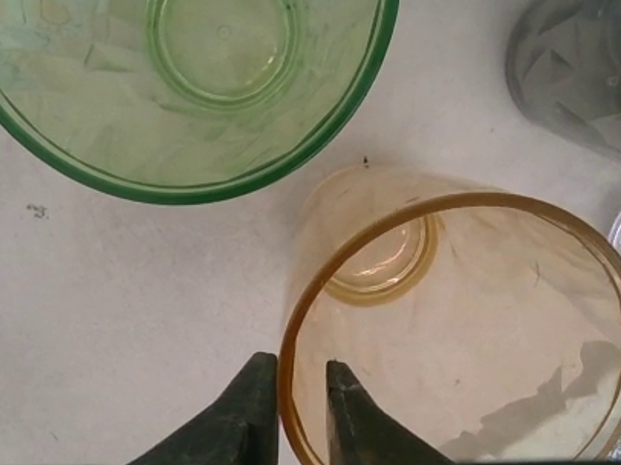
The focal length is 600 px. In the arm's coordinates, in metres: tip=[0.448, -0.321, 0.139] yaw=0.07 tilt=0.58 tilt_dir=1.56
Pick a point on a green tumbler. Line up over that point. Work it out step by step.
Green tumbler: at (165, 49)
Going straight down, the gripper lands at: (289, 258)
Gap right in the image: about -0.048 m
Gap up in the image: about 0.087 m
Image right, in the arm's axes = (cos(yaw), sin(yaw)) = (cos(0.07), sin(0.07)) = (0.998, 0.070)
Image up, in the arm's axes = (-sin(yaw), cos(yaw)) = (-0.070, 0.998)
Move = gap right * image right + gap up * image up = -0.048 * (0.998, 0.070) + 0.087 * (-0.070, 0.998) = (-0.054, 0.083) m
New position = tip + move = (0.448, -0.321) + (-0.054, 0.083) = (0.394, -0.238) m
Distance to move = sqrt((-0.054)^2 + 0.083^2) = 0.099 m
Lined up already (within 0.02 m)? 0.099 >= 0.02, so no
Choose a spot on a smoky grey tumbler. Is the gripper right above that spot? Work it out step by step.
Smoky grey tumbler: at (607, 63)
Going straight down, the gripper lands at: (289, 258)
Gap right in the image: about 0.081 m
Gap up in the image: about 0.073 m
Image right, in the arm's axes = (cos(yaw), sin(yaw)) = (cos(0.07), sin(0.07)) = (0.998, 0.070)
Image up, in the arm's axes = (-sin(yaw), cos(yaw)) = (-0.070, 0.998)
Move = gap right * image right + gap up * image up = 0.081 * (0.998, 0.070) + 0.073 * (-0.070, 0.998) = (0.076, 0.079) m
New position = tip + move = (0.448, -0.321) + (0.076, 0.079) = (0.524, -0.242) m
Distance to move = sqrt(0.076^2 + 0.079^2) = 0.110 m
Lined up (within 0.02 m)? 0.110 >= 0.02, so no
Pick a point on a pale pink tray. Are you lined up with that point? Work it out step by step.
Pale pink tray: at (74, 323)
Going straight down, the gripper lands at: (289, 258)
Gap right in the image: about -0.098 m
Gap up in the image: about -0.029 m
Image right, in the arm's axes = (cos(yaw), sin(yaw)) = (cos(0.07), sin(0.07)) = (0.998, 0.070)
Image up, in the arm's axes = (-sin(yaw), cos(yaw)) = (-0.070, 0.998)
Move = gap right * image right + gap up * image up = -0.098 * (0.998, 0.070) + (-0.029) * (-0.070, 0.998) = (-0.096, -0.036) m
New position = tip + move = (0.448, -0.321) + (-0.096, -0.036) = (0.352, -0.357) m
Distance to move = sqrt((-0.096)^2 + (-0.036)^2) = 0.103 m
Lined up (within 0.02 m)? 0.103 >= 0.02, so no
